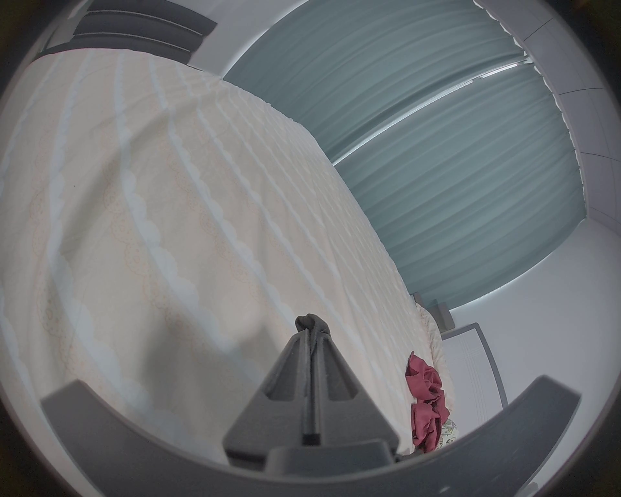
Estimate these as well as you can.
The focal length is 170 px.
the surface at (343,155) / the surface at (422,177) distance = 25.0 in
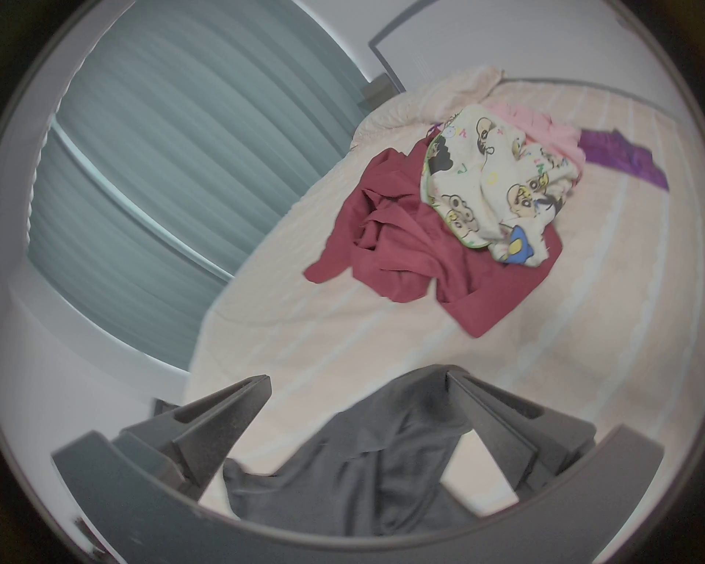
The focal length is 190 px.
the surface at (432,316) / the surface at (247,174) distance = 55.4 in
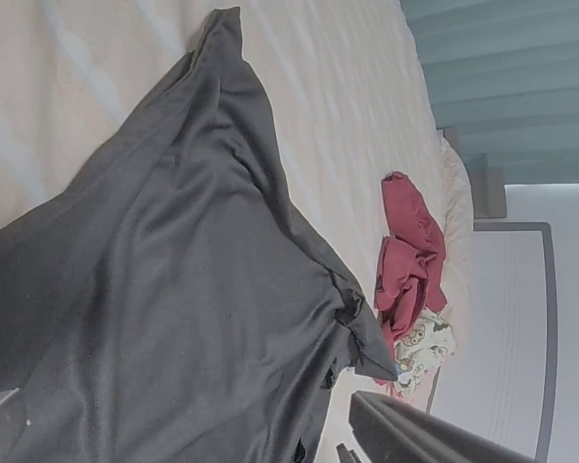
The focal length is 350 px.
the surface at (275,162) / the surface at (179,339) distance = 6.7 in
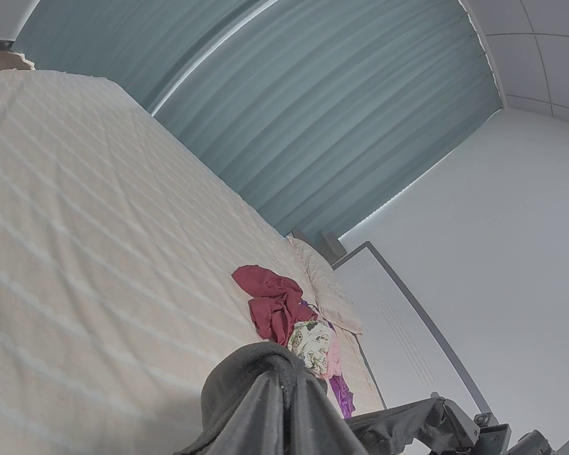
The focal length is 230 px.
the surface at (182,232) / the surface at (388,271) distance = 51.7 in
